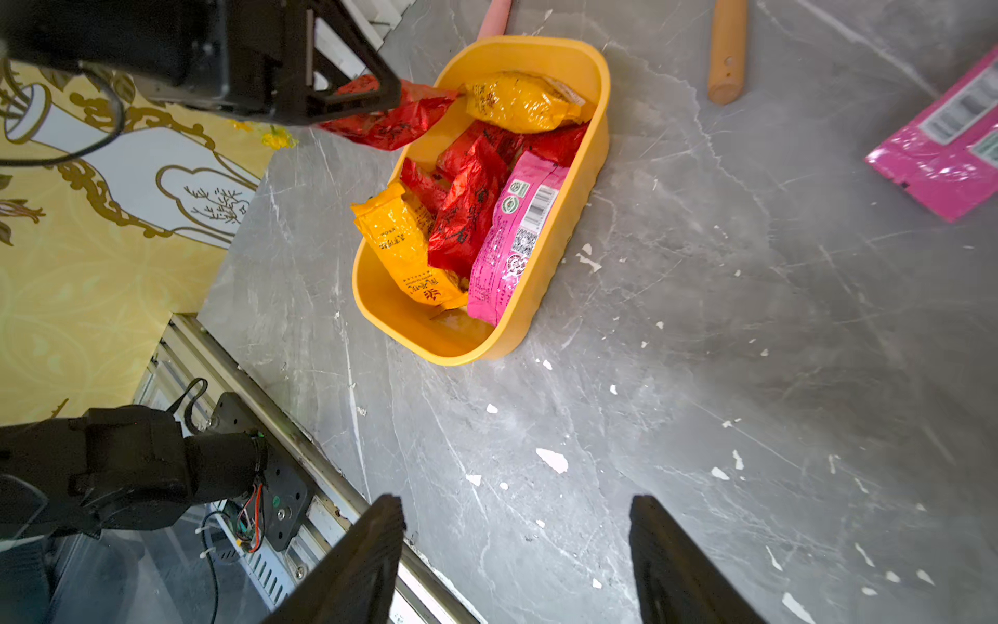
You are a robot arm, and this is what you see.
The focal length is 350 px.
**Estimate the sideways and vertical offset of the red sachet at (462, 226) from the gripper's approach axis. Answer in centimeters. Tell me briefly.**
You'd move 3.6 centimeters to the left and 2.3 centimeters up.

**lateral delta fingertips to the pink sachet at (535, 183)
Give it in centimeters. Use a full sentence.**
With respect to the gripper tips, the lateral displacement of the pink sachet at (535, 183) is 1.9 centimeters to the right.

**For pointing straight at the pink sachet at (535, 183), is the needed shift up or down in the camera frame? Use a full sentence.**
In the camera picture, the jaws need to travel toward the pink sachet at (535, 183) by going up.

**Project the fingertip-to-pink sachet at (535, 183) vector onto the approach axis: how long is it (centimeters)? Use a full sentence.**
To be level with the pink sachet at (535, 183), the gripper must still advance 21.5 centimeters.

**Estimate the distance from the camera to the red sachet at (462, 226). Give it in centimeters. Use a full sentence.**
The red sachet at (462, 226) appears at a camera distance of 27.0 centimeters.

